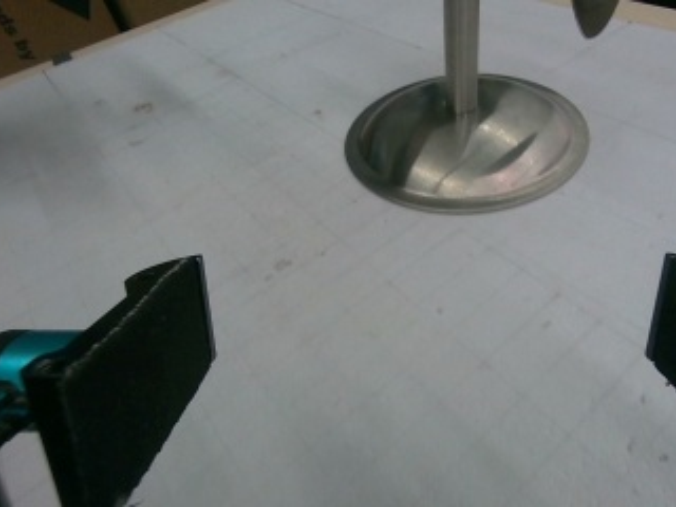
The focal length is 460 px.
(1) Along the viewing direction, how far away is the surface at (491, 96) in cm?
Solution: 29.4 centimetres
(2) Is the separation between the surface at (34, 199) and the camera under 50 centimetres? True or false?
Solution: True
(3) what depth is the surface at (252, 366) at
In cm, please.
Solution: 19.8 centimetres
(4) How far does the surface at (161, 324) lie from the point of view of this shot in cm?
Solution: 7.6 centimetres
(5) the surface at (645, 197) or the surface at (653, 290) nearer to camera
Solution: The surface at (653, 290)
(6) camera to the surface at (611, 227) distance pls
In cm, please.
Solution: 20.8 centimetres
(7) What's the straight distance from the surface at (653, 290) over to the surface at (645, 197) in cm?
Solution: 6.0 centimetres
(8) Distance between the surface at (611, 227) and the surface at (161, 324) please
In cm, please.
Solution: 20.7 centimetres
